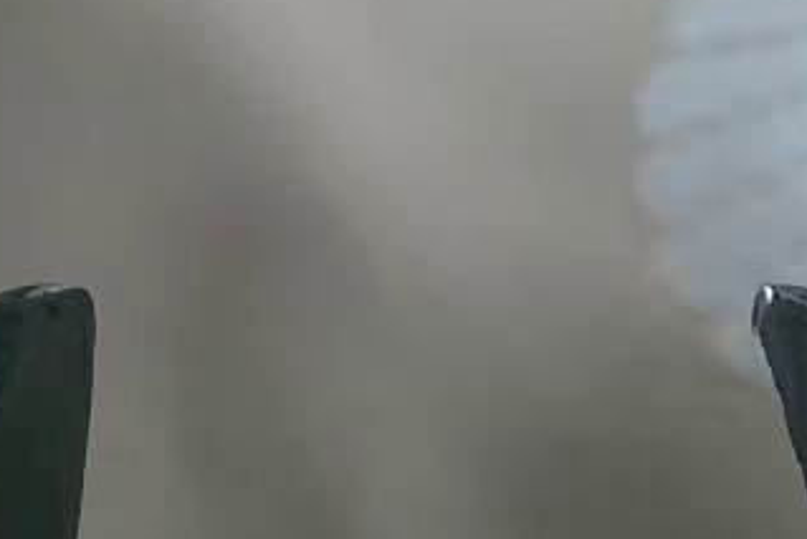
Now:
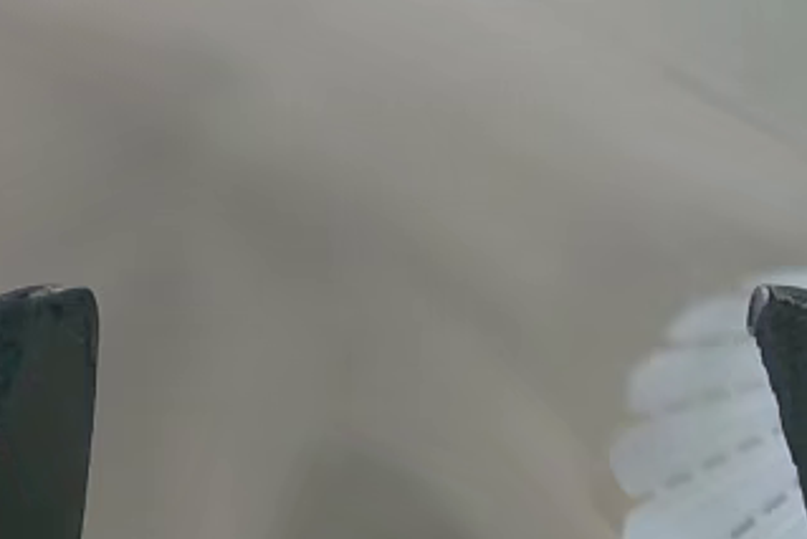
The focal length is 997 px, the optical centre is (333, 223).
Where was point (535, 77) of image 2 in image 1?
out of view
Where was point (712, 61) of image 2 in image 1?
out of view
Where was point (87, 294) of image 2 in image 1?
on the gripper
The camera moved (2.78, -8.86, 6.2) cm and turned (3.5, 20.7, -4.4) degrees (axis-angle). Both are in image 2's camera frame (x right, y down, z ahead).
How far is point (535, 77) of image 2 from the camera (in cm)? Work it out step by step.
Same point in image 1: out of view, so can't triangulate
Depth ≈ 19.2 cm
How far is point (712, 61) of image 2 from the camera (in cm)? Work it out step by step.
Same point in image 1: out of view, so can't triangulate
Depth ≈ 19.9 cm
